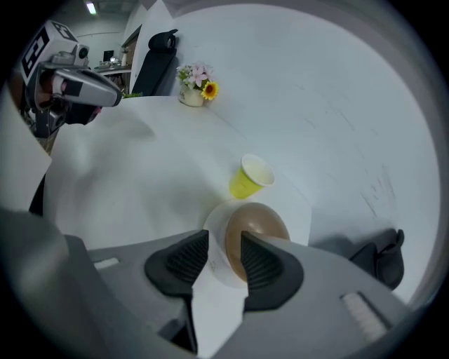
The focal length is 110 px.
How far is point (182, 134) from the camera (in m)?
0.272
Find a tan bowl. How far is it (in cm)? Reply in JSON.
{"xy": [265, 224], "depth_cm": 13.8}
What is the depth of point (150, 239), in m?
0.114
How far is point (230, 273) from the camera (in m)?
0.126
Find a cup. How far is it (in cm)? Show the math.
Location: (255, 174)
Endpoints: (241, 161), (256, 191)
Span in pixels = √((256 − 241)² + (191 − 161)²) = 34 px
Real span ≈ 5.9 cm
Depth = focal length × real span ÷ span in pixels = 110 × 5.9 ÷ 34 = 19.1 cm
